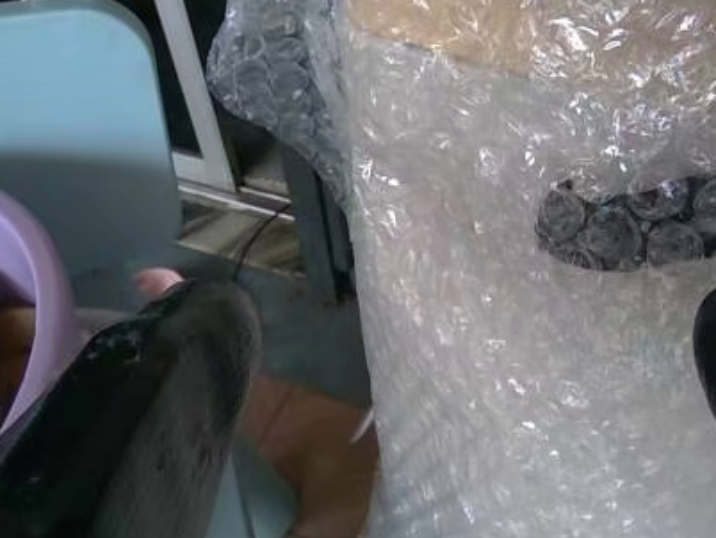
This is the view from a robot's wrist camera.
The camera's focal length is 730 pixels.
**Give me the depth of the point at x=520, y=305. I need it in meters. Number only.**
0.14

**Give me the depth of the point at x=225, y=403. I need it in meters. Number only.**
0.09

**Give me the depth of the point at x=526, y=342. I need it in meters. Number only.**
0.14

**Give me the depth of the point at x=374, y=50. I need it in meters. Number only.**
0.13

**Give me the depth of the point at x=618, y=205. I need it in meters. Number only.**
0.11

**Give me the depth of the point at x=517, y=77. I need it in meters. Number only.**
0.11

